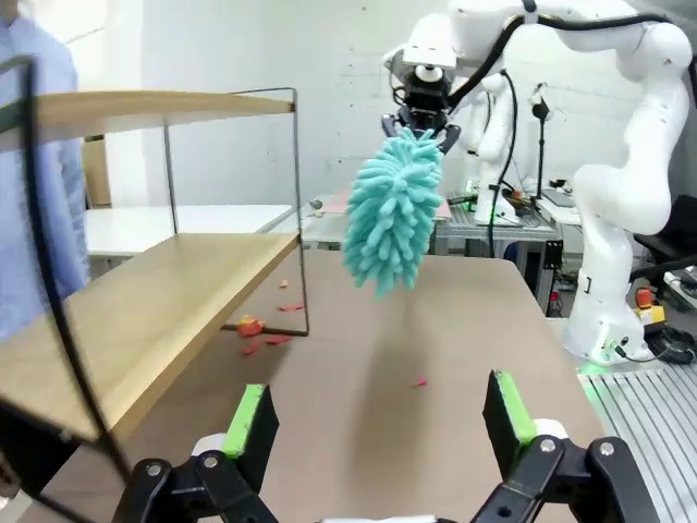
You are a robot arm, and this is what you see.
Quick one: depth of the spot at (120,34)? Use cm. 149.6 centimeters.
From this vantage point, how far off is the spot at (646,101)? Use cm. Somewhere near 55.1 centimeters.
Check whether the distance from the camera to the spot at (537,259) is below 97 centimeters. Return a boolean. false
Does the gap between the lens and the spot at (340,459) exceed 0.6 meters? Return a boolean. false
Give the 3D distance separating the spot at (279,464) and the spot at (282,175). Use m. I get 3.359 meters.
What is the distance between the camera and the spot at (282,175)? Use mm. It's roughly 3511 millimeters from the lens.
